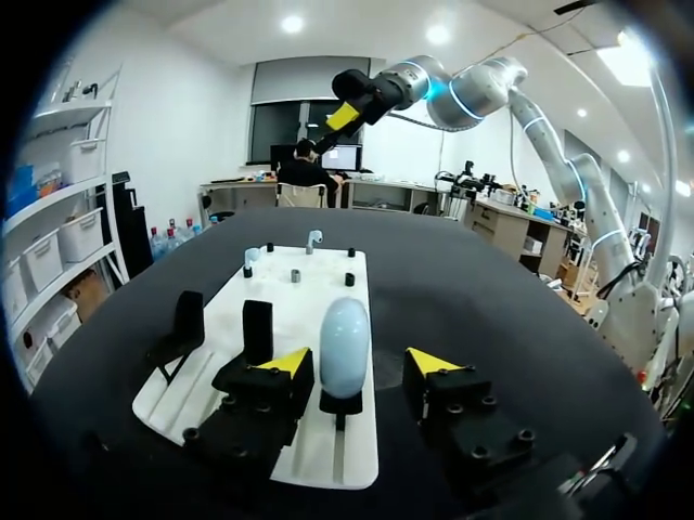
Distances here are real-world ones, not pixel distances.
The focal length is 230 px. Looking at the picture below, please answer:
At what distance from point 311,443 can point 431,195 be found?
8.735ft

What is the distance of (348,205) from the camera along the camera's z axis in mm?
2387

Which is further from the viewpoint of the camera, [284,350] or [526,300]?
[526,300]

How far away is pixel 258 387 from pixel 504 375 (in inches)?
7.01

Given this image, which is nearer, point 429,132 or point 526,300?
point 526,300

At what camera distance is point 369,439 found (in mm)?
98

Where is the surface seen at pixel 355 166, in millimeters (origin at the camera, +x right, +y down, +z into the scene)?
(-29, -1090, 2372)

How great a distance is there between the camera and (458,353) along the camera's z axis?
0.555 ft

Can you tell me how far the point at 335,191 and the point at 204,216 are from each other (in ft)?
5.267

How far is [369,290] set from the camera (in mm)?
255

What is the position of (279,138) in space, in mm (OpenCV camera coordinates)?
(-1059, -1707, 2614)

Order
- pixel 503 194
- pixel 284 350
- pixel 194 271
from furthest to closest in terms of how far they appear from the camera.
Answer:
pixel 503 194
pixel 194 271
pixel 284 350

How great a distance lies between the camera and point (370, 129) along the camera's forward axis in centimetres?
246.5

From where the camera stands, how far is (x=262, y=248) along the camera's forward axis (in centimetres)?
32.8

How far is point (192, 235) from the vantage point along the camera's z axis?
138.1 cm

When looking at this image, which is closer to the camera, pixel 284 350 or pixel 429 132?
pixel 284 350

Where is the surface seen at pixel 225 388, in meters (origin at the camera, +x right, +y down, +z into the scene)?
(-0.068, 0.063, 0.089)

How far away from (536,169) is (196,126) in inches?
178.26

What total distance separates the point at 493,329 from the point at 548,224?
2.098 meters

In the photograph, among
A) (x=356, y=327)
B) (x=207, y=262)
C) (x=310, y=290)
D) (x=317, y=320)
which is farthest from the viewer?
(x=207, y=262)

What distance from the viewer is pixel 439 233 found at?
1.678 feet

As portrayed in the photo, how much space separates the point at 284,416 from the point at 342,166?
258.8 cm

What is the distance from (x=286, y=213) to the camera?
1.891 ft
